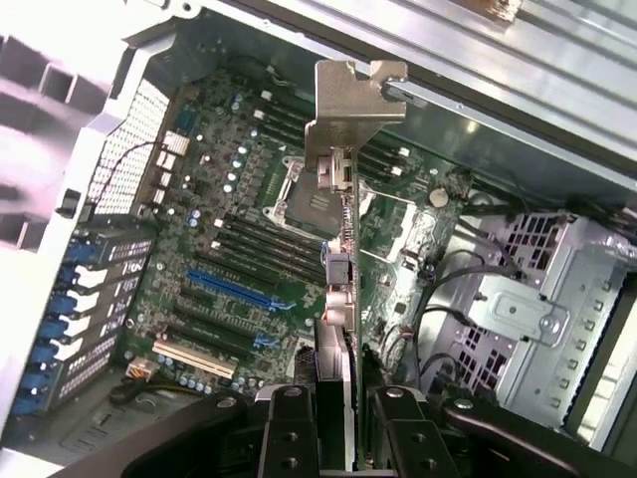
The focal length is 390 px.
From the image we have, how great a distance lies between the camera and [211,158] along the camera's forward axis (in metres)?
0.395

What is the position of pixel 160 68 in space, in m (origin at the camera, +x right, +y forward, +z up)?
(-0.120, 0.297, 0.134)

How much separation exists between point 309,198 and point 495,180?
19.9cm

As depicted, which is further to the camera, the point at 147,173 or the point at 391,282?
the point at 391,282

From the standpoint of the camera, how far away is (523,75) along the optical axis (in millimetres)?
428

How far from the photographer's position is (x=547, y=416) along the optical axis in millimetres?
349

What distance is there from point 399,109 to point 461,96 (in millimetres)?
177

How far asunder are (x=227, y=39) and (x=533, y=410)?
41.1cm

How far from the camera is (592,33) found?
43.1cm

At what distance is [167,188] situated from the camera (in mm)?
393

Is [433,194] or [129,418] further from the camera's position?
[433,194]

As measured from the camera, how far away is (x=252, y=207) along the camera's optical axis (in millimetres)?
404

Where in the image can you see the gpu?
(338, 270)

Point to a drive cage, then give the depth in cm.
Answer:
(528,310), 34.1 cm

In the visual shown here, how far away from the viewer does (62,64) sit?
40.2cm

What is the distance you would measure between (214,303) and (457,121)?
0.942 ft

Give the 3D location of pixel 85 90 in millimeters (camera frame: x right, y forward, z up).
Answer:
(-228, 380, 150)

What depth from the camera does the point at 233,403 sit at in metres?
0.098

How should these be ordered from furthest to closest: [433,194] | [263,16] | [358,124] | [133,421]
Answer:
[433,194] → [133,421] → [263,16] → [358,124]
